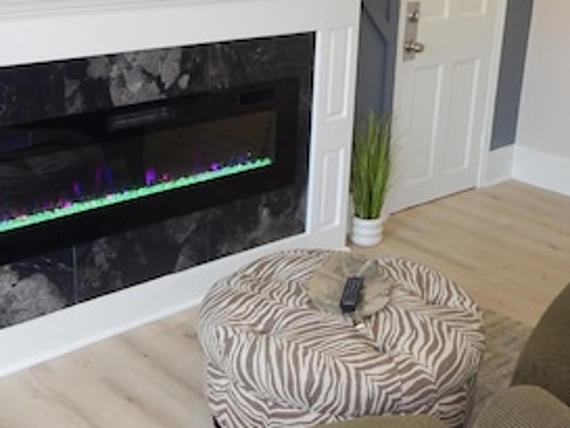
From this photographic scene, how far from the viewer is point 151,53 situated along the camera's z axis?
2927 mm

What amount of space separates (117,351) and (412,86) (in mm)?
2062

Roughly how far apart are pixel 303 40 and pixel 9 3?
50.8 inches

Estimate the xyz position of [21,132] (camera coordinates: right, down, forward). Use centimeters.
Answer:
(-83, -26, 269)

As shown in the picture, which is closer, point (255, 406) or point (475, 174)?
point (255, 406)

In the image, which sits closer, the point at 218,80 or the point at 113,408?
the point at 113,408

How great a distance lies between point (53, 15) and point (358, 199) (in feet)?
5.87

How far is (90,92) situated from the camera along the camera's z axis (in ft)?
9.21

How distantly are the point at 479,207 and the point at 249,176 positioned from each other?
1.65 meters

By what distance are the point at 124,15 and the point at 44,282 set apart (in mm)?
927

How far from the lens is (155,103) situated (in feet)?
9.90

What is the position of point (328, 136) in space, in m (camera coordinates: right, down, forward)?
(0.18, -0.33, 3.62)

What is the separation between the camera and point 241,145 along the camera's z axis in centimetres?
337

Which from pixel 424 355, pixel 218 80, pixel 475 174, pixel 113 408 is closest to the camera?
pixel 424 355

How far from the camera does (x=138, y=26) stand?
283 cm

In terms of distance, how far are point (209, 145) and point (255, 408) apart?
4.22 feet

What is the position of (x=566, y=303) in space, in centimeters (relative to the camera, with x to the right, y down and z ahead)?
(79, 25, 244)

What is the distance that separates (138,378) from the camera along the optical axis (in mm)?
2834

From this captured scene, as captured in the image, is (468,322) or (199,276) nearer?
(468,322)

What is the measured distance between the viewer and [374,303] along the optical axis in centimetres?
240

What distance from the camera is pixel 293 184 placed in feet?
11.8

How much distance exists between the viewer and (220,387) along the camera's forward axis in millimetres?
2384

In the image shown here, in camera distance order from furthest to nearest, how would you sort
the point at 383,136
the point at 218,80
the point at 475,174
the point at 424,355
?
the point at 475,174 → the point at 383,136 → the point at 218,80 → the point at 424,355
